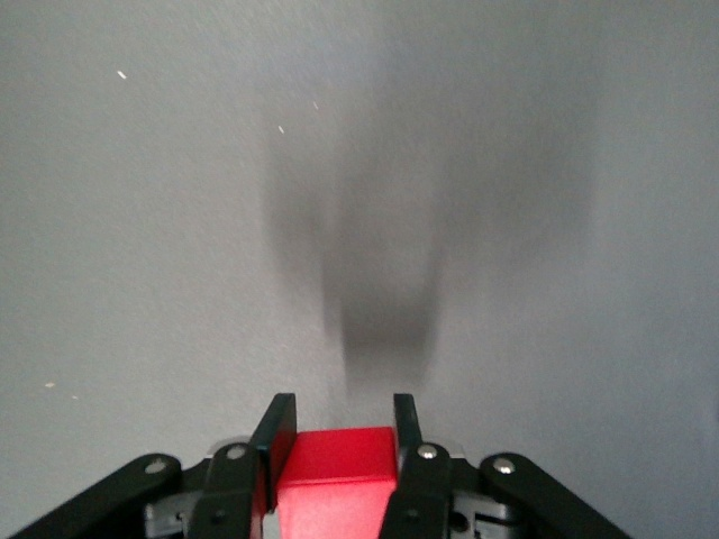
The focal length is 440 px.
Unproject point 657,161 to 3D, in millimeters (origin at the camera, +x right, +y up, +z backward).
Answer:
(131, 49, -191)

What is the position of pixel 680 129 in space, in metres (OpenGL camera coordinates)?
(0.139, 0.062, -0.189)

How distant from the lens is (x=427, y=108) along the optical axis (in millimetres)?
187

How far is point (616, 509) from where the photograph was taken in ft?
0.725

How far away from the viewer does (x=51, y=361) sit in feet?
0.676

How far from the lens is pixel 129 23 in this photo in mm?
180

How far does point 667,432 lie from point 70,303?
0.296 metres

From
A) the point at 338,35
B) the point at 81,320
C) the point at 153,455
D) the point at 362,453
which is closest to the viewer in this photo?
the point at 153,455

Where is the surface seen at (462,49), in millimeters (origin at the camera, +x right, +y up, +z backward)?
(42, 94, -183)

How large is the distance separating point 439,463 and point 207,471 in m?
0.060

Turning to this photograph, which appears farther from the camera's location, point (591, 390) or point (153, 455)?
point (591, 390)

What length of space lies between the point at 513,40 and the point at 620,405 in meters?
0.177

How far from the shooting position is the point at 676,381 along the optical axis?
209mm

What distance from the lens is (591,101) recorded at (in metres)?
0.187

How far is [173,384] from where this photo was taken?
20.8 cm

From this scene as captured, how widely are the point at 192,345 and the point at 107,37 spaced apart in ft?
0.454

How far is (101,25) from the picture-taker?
0.180 m

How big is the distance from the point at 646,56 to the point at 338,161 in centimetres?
13.9

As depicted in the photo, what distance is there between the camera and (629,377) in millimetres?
209

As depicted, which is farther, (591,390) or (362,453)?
(591,390)

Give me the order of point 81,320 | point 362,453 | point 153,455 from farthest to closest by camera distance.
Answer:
point 81,320 → point 362,453 → point 153,455

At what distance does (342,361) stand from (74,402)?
132 millimetres

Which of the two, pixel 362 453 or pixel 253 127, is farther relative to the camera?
pixel 253 127
